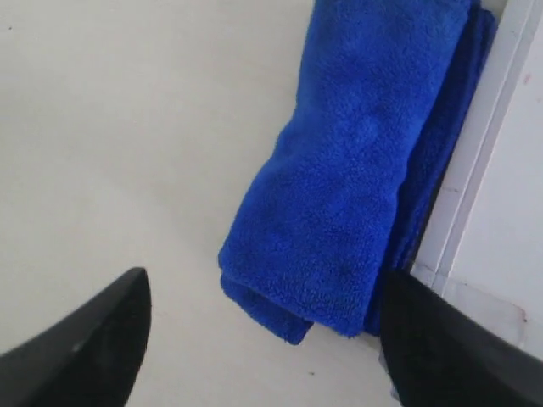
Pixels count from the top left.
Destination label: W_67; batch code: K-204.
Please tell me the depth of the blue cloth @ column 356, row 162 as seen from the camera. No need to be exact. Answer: 161 millimetres
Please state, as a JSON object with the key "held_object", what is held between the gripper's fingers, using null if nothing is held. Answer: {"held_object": null}
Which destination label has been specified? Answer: The specified destination label is W_67.
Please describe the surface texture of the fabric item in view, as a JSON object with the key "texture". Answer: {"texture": "soft and fuzzy, with a short pile"}
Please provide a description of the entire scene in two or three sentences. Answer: A folded blue cloth lies on a plain, pale surface, beside a white object with straight edges at the right. Two dark, blurred gripper fingers are visible at the lower edge of the photo.
